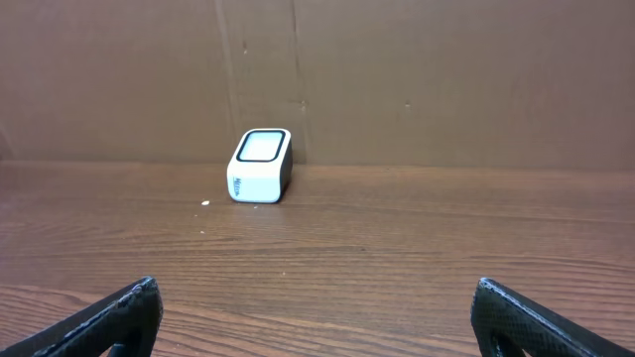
I'm wondering how far the spot at pixel [236, 76] is from the spot at pixel [157, 128]. (Unit: cm) Number only.
=> 23.3
Checking: how far is the spot at pixel [24, 101] from the spot at pixel [472, 35] (cm)? Number only.
=> 98.1
please estimate depth for the spot at pixel [24, 101]
(Unit: cm) Number only.
=> 76.1
Distance of the spot at pixel [472, 35] from the lens (cm)? Number only.
=> 51.6
Please report the distance between the lens and the spot at pixel [236, 76]. (Unit: cm) Number only.
=> 62.7
depth from camera for the spot at pixel [314, 130]
(Unit: cm) Number only.
=> 63.9
